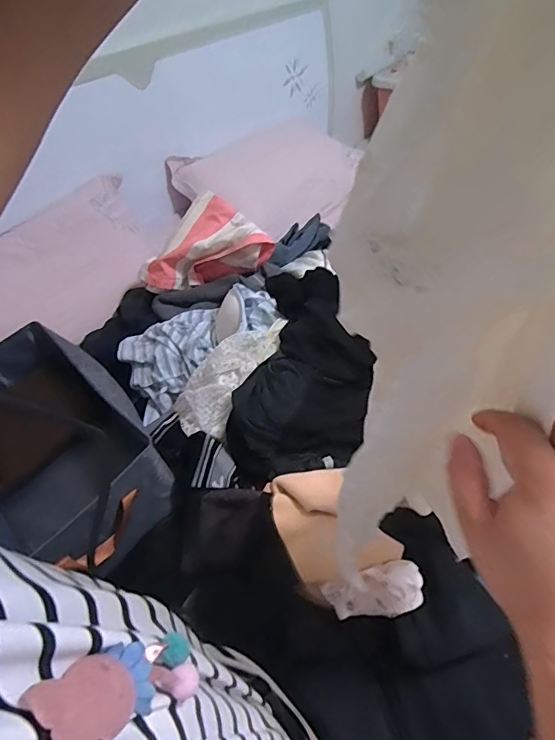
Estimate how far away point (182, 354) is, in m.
0.93
